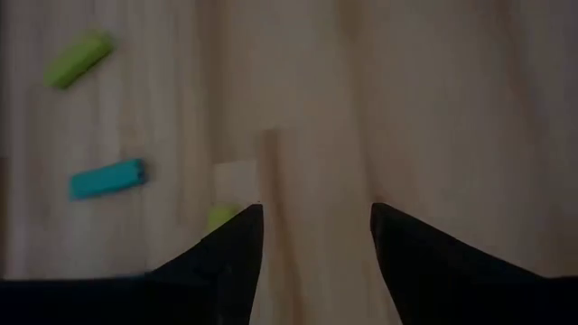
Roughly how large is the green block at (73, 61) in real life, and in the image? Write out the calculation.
True span ≈ 8.4 cm
Edges: (46, 84), (108, 34)
Apparent span = √((108 − 46)² + (84 − 34)²) = 80 px
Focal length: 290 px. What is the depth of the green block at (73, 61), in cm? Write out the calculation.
Distance = focal length × true span ÷ apparent span = 290 × 8.4 ÷ 80 = 30.4 cm
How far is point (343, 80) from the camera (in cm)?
25.6
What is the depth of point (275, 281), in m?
0.248
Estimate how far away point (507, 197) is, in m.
0.224
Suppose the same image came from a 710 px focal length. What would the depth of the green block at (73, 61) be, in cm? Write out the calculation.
Distance = focal length × true span ÷ apparent span = 710 × 8.4 ÷ 80 = 74.5 cm
